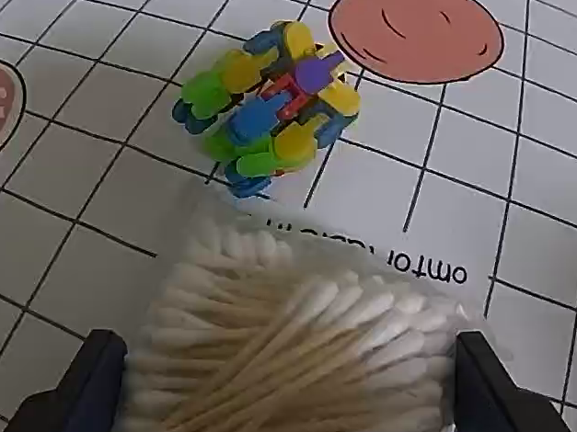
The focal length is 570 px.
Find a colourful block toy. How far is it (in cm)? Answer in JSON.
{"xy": [286, 96], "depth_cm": 13.9}
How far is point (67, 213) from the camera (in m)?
0.16
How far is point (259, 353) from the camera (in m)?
0.11
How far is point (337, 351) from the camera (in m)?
0.11
